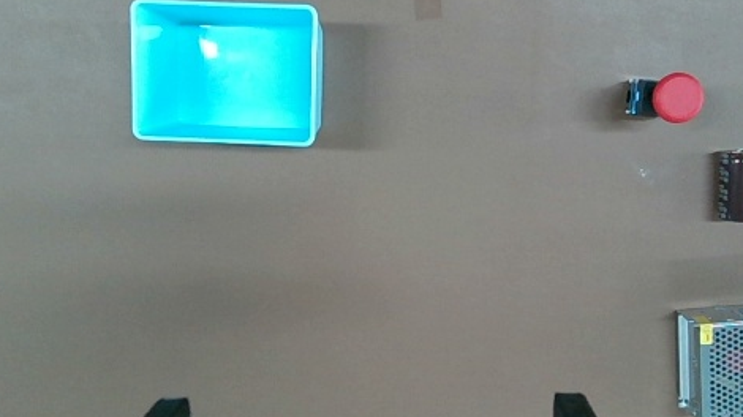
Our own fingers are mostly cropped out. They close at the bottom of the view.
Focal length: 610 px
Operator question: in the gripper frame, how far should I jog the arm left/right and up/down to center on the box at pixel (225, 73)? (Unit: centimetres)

The gripper should go 15.8 centimetres left and 12.2 centimetres up.

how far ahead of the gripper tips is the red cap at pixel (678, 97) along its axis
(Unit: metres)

About 0.312 metres.

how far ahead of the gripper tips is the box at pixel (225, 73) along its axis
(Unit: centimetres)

Roughly 38.9 centimetres ahead of the tips.

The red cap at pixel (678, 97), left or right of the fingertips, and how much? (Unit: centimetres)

Estimate: 21.2 centimetres right.

